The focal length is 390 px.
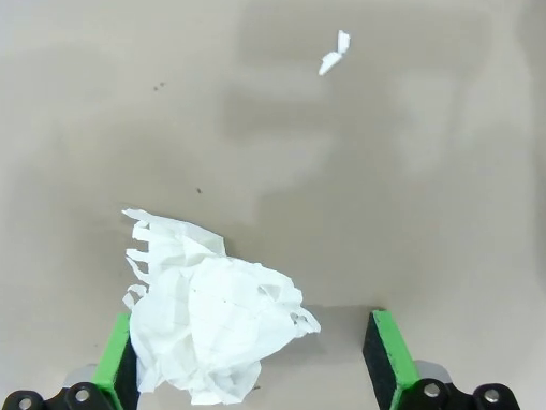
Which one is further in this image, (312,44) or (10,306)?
(10,306)

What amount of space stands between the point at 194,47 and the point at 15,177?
0.303ft

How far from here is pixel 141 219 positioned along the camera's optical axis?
0.135 metres

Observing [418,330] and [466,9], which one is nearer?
[466,9]

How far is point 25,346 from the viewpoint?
16.8cm

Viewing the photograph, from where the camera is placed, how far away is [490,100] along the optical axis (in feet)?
0.364

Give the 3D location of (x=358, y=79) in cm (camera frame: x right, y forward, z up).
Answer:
(2.6, 11.5, 3.9)

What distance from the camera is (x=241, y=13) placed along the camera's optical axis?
0.112 meters

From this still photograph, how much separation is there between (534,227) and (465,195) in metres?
0.033

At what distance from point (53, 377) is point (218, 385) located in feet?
0.408

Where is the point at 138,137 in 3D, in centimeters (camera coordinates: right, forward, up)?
(-4.6, 12.8, 2.3)

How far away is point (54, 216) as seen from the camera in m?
0.141

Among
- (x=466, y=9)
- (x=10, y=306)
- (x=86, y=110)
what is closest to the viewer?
(x=466, y=9)

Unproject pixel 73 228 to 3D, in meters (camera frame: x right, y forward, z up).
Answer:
(-0.079, 0.141, -0.008)

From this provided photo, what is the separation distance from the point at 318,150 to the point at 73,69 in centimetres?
9.1

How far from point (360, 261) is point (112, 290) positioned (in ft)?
0.324

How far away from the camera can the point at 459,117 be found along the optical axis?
114 mm

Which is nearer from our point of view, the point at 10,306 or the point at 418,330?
the point at 418,330

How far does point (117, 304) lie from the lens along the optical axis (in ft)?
0.492

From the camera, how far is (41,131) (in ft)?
0.428

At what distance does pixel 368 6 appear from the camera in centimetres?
10.7

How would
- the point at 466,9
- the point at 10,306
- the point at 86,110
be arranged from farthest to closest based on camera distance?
the point at 10,306 → the point at 86,110 → the point at 466,9
